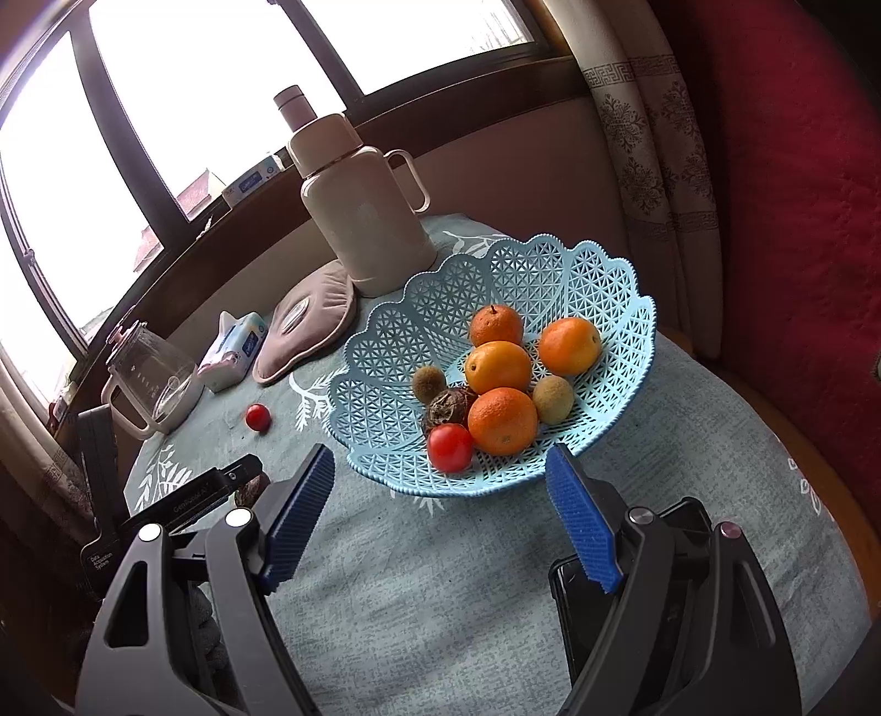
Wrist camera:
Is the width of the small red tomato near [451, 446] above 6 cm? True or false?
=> false
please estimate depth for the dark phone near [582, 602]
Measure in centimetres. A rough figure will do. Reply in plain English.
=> In camera coordinates, the dark phone near [582, 602] has a depth of 11 cm.
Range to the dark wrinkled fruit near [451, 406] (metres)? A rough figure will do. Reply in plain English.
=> The dark wrinkled fruit near [451, 406] is at a depth of 0.20 m.
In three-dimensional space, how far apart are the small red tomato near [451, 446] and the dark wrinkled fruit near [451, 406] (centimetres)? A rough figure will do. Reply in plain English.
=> distance from the small red tomato near [451, 446] to the dark wrinkled fruit near [451, 406] is roughly 3 cm
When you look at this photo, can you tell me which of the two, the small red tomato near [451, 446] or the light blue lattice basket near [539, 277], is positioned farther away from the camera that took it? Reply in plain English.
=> Depth comparison of the small red tomato near [451, 446] and the light blue lattice basket near [539, 277]: the farther is the light blue lattice basket.
